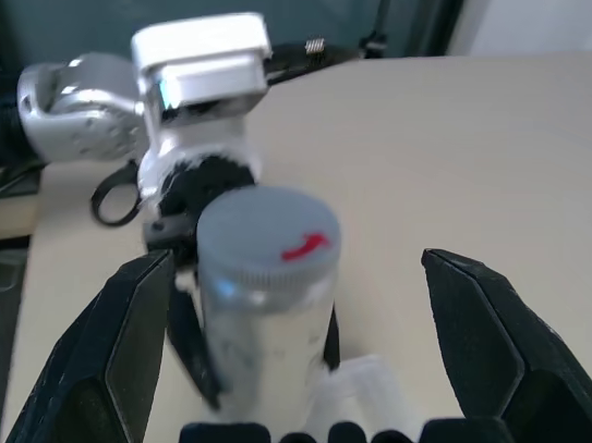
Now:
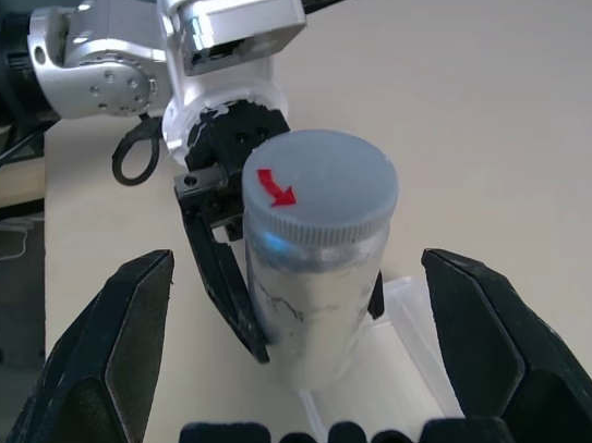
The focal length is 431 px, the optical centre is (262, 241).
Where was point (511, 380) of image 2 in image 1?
on the gripper
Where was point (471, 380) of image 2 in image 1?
on the gripper
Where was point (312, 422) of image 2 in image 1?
out of view
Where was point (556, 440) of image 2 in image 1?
on the gripper
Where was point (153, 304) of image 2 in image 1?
on the gripper
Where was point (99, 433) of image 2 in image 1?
on the gripper
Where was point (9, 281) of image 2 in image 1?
out of view
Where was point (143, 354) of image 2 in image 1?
on the gripper
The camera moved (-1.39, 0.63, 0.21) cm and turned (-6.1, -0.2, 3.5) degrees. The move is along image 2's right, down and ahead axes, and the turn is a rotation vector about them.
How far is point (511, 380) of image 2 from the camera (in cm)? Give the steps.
Match in image 1: it moves with the camera, so can't triangulate
Depth ≈ 7.6 cm
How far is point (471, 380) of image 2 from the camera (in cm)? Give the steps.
Match in image 1: it moves with the camera, so can't triangulate
Depth ≈ 9.2 cm
